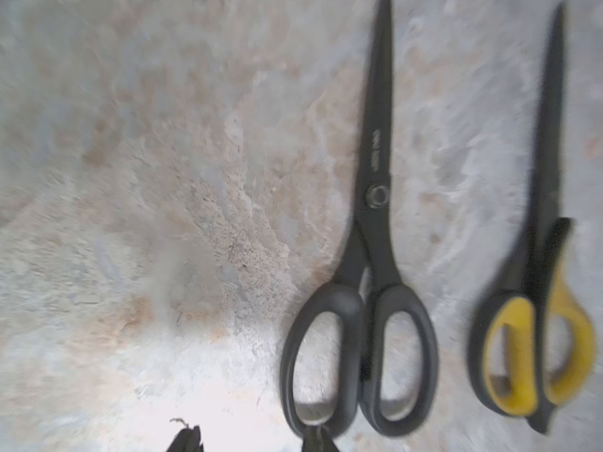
[request] If every pixel's x is replaced by image width minus x, does the big black scissors at pixel 368,250 then sit to the right or left of the yellow-and-black scissors at pixel 531,296?
[reply] Right
[request] Splitting the picture with one vertical line so the big black scissors at pixel 368,250 and the yellow-and-black scissors at pixel 531,296 land on different sides, which side gets the yellow-and-black scissors at pixel 531,296: left or right?
[reply] Right
